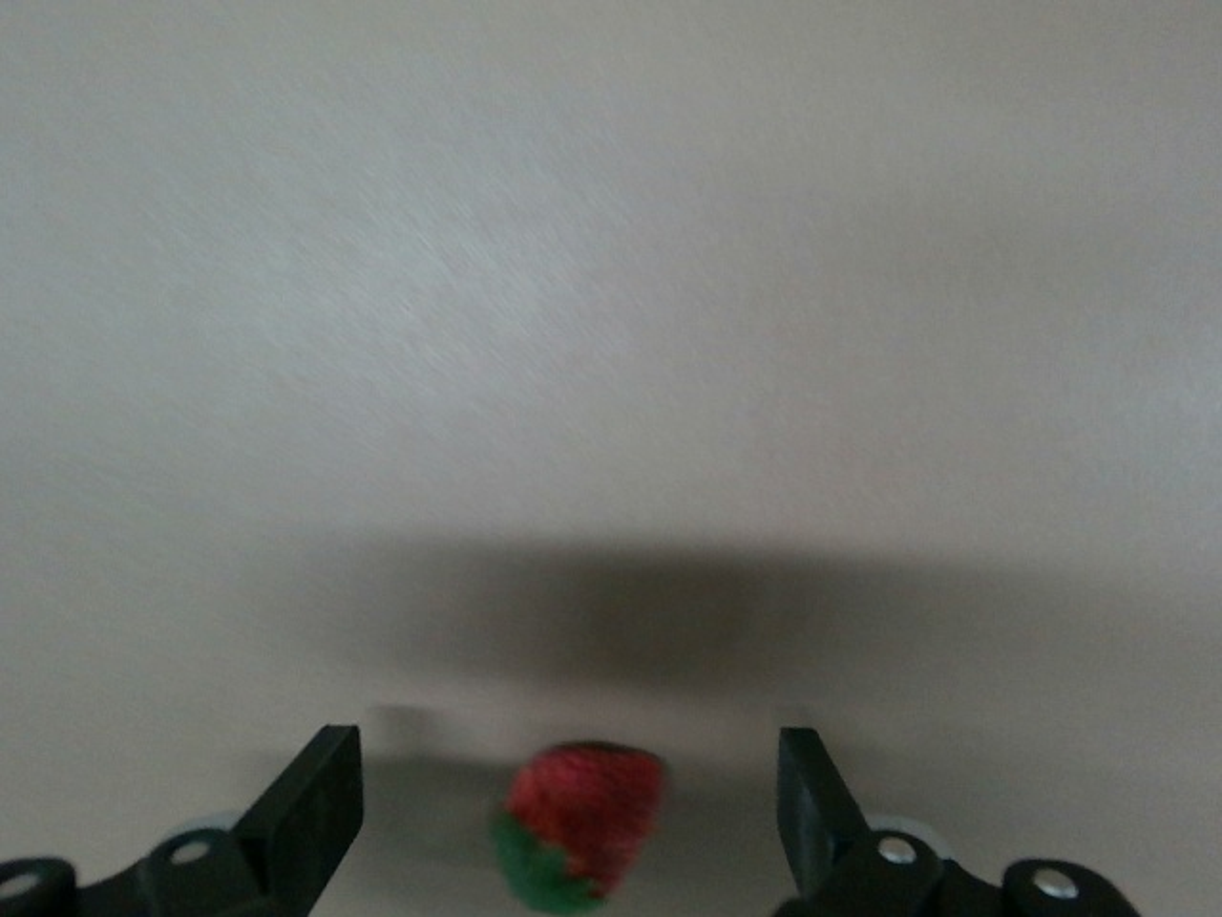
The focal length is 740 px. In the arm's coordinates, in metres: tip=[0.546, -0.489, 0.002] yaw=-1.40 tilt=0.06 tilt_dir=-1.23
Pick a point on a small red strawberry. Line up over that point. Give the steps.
Small red strawberry: pixel (575, 822)
Where the gripper would land: (570, 728)
Offset right in the picture ≈ 0.000 m
Offset up in the picture ≈ -0.016 m
Picture right, in the arm's axes = (cos(yaw), sin(yaw)) = (cos(-1.40), sin(-1.40)) = (0.170, -0.985)
Picture up, in the arm's axes = (-sin(yaw), cos(yaw)) = (0.985, 0.170)
Move = offset right × picture right + offset up × picture up = 0.000 × (0.170, -0.985) + (-0.016) × (0.985, 0.170) = (-0.016, -0.003) m
New position = tip + move = (0.546, -0.489) + (-0.016, -0.003) = (0.530, -0.492) m
Distance to move = √((-0.016)² + (-0.003)²) = 0.016 m
Lined up before moving (within 0.02 m)? 0.016 < 0.02, so yes
